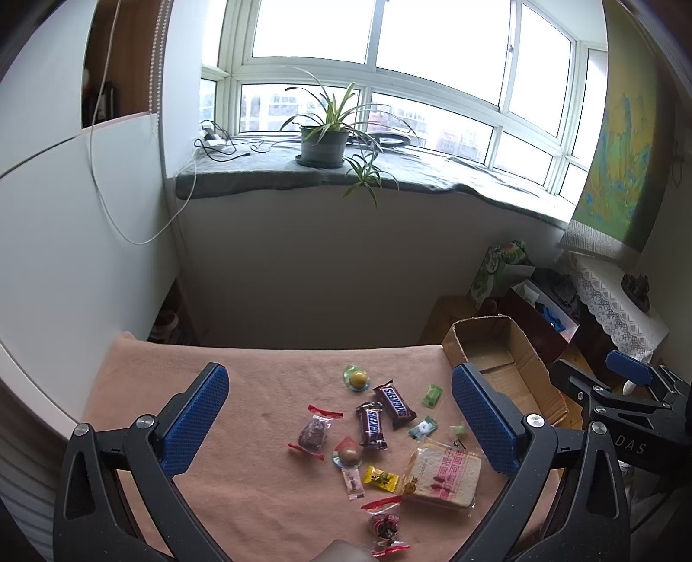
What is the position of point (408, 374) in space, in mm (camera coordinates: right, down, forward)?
(120, 154, 445)

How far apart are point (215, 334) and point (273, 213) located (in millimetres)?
598

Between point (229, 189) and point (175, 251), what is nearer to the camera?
point (229, 189)

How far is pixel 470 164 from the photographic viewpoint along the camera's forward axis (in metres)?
1.36

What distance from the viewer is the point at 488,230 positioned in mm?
869

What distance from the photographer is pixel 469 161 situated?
141.1cm

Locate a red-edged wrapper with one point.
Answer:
[315, 432]

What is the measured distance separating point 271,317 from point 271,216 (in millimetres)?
414

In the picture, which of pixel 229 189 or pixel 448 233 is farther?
pixel 448 233

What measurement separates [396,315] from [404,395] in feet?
2.27

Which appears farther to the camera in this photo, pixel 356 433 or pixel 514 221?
pixel 514 221

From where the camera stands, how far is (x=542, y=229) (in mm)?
888

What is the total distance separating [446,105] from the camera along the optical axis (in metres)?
1.21

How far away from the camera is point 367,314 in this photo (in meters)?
1.05

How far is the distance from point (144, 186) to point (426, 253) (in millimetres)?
906

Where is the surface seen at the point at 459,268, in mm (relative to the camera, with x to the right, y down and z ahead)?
(467, -75, 971)

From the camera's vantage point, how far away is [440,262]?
0.94m

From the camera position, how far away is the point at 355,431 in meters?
0.35
